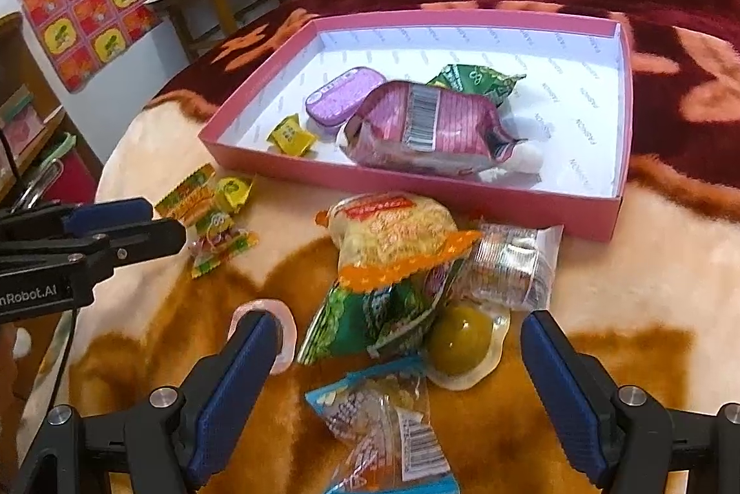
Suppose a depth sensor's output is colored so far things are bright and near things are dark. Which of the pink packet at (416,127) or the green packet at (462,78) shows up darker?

The pink packet.

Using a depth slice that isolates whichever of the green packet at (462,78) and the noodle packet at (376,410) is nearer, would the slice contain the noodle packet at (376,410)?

Yes.

